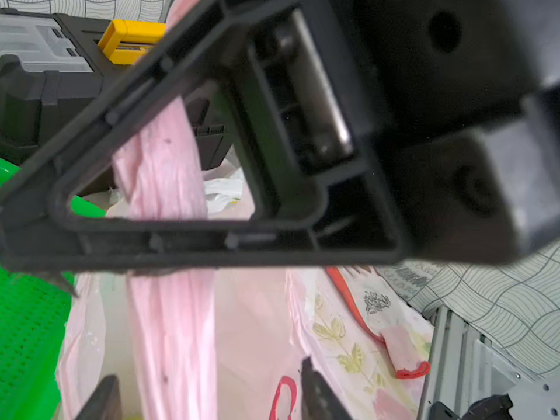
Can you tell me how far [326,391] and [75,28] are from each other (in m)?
0.554

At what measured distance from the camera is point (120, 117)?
7.0 cm

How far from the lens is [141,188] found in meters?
0.079

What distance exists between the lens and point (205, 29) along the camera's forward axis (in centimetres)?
7.0

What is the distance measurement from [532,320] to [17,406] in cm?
74.8

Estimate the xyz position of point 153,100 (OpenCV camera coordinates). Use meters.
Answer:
(-0.024, -0.019, 0.069)

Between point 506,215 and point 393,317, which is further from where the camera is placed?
point 393,317

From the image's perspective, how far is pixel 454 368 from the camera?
2.220 ft

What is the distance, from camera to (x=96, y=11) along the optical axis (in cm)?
61.7

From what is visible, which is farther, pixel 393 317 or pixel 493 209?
pixel 393 317

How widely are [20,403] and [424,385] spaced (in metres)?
0.518

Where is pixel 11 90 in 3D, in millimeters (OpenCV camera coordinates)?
(-282, -117, 364)

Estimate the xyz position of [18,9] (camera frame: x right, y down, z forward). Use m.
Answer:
(-0.376, -0.271, 0.490)

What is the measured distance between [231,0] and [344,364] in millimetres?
559

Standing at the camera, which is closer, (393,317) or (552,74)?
(552,74)

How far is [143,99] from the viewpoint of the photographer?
0.070 metres

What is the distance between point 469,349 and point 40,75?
742 millimetres

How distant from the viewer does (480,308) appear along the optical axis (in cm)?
76.5

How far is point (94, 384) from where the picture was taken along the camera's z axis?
0.596 feet

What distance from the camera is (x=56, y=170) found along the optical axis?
68 mm

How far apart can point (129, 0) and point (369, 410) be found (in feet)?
2.368
